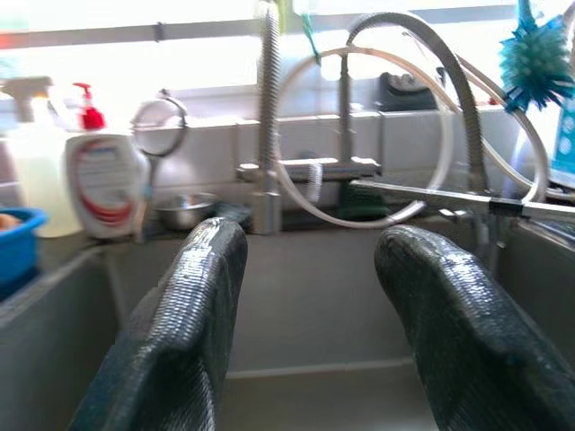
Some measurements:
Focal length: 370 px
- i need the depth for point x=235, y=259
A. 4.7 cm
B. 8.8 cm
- B. 8.8 cm
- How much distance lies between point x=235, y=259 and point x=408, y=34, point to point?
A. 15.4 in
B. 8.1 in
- A. 15.4 in
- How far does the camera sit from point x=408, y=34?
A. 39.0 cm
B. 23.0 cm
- A. 39.0 cm
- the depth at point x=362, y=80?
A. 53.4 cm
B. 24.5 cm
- A. 53.4 cm
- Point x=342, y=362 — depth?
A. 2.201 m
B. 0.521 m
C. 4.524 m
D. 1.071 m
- B. 0.521 m
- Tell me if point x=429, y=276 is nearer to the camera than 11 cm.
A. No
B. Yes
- B. Yes
